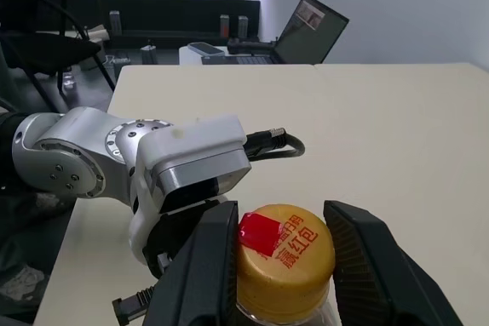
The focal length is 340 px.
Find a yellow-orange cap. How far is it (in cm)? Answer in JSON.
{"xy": [284, 286], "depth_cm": 7.8}
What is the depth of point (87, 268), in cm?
30.4
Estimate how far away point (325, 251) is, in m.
0.085
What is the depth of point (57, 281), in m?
0.293
